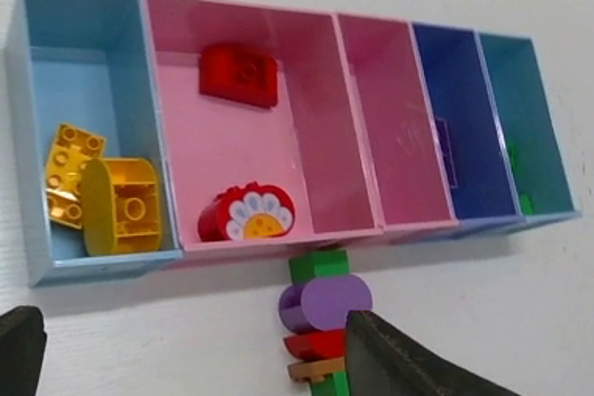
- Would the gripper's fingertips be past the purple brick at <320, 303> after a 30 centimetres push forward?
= yes
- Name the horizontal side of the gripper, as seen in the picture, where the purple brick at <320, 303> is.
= right
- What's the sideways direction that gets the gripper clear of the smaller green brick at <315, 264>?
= left
